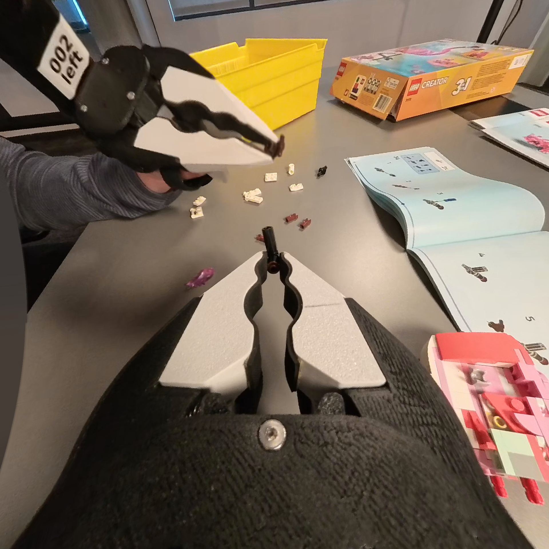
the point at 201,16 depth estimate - 81 in
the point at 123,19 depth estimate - 73 in
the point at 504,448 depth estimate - 4 in
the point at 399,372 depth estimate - 3 in
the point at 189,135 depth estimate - 6 in
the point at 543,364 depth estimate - 6 in
